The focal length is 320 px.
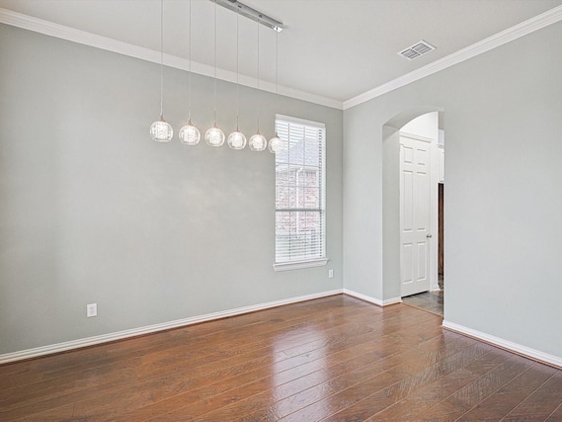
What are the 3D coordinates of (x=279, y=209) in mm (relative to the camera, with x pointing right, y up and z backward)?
(-26, 27, -4348)

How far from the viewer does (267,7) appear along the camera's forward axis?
2.66 m

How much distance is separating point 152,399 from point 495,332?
3.15 metres

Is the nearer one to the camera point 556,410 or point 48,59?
point 556,410

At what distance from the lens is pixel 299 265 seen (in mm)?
4513

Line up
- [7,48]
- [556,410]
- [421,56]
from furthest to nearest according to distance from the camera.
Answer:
1. [421,56]
2. [7,48]
3. [556,410]

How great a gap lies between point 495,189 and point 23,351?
15.3 feet

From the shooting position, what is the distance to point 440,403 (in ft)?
7.17

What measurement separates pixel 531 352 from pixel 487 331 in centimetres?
39

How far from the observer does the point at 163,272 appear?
137 inches

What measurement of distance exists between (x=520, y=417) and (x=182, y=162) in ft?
11.8

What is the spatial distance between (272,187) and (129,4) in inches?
94.8

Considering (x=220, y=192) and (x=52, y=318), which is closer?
(x=52, y=318)

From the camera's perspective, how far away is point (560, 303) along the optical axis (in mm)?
2657

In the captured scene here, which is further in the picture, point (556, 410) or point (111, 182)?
point (111, 182)

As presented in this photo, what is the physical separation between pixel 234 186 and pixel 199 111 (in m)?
0.97

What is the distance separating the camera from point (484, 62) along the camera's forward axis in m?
3.17

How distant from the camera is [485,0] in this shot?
8.28 feet

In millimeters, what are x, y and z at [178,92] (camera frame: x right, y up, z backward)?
(-1153, 1331, -3570)

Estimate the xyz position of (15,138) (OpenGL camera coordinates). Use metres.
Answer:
(-2.32, 0.63, -2.80)

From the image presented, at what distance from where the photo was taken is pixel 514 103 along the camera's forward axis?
2.96 meters

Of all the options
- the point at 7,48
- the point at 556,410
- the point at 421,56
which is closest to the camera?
the point at 556,410

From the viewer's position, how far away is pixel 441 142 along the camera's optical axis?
575 centimetres
